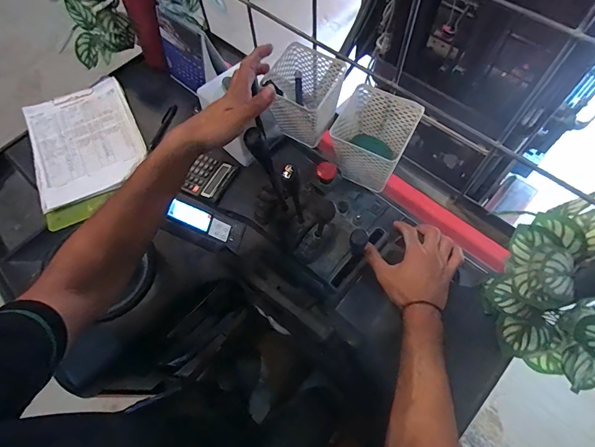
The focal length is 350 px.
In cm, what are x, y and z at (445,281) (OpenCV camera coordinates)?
(22.5, 8.9, 53.7)

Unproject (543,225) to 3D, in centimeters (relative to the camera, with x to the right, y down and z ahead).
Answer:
(33.9, 0.3, 48.4)

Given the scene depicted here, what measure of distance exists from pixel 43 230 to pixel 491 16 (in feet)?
5.64

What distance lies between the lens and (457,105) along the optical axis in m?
1.62

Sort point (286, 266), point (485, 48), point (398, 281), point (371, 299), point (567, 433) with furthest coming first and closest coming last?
1. point (567, 433)
2. point (485, 48)
3. point (286, 266)
4. point (371, 299)
5. point (398, 281)

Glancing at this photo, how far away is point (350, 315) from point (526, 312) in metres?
0.25

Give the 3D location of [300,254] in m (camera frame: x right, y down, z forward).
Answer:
(0.006, 0.056, 0.630)

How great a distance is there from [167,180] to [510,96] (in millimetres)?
1559

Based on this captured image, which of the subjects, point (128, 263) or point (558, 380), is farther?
point (558, 380)

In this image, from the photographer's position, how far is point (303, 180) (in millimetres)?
726

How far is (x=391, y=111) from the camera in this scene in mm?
601

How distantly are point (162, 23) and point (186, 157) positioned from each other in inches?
20.50

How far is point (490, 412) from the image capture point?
175.3 centimetres

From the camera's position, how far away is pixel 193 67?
0.82m

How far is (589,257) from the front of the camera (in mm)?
459

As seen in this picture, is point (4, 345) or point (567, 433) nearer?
point (4, 345)

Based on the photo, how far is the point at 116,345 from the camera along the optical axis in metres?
0.72

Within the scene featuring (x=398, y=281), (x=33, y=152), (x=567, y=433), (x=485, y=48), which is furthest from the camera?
(x=567, y=433)

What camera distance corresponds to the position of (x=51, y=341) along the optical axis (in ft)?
1.14

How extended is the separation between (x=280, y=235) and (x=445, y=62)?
4.459ft

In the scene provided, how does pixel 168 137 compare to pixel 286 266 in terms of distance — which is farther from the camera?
pixel 286 266

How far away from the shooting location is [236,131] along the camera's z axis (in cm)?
46.0

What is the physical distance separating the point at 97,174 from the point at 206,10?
0.44m
